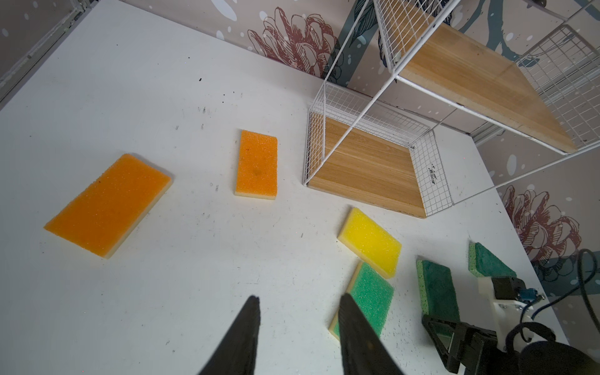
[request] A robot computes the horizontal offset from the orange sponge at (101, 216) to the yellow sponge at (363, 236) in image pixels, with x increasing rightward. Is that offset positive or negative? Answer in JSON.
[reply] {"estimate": "positive"}
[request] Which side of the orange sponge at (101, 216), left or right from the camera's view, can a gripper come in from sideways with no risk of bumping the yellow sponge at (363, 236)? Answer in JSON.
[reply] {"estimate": "left"}
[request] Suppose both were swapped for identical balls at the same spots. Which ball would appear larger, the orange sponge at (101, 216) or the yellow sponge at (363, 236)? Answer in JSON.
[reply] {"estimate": "the orange sponge"}
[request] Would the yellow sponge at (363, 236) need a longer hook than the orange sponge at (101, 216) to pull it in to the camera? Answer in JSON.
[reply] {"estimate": "yes"}
